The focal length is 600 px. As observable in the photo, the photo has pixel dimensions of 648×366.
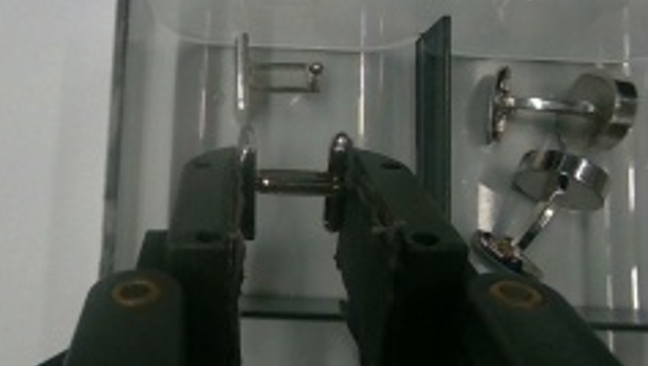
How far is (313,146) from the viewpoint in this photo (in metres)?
0.140

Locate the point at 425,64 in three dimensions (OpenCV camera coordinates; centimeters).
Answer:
(2.2, -2.6, 13.5)

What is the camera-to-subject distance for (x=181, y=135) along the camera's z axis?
0.135 m

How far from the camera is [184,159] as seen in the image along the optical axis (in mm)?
134

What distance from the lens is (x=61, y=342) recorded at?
0.418 ft

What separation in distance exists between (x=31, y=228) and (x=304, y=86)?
0.071 metres

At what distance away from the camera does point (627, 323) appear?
5.11 inches

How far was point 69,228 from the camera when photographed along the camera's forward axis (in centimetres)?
13.0

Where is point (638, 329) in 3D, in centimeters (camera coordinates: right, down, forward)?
(6.1, 2.9, 12.9)

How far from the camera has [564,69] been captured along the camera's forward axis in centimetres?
14.9

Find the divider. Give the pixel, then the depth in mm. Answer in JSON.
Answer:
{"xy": [433, 107], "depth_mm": 133}

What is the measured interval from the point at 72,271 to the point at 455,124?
9.5cm

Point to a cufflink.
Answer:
(291, 178)

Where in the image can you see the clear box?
(124,94)

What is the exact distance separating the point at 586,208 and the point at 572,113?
21 mm

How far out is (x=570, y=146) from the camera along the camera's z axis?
0.145 metres

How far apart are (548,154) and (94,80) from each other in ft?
0.338
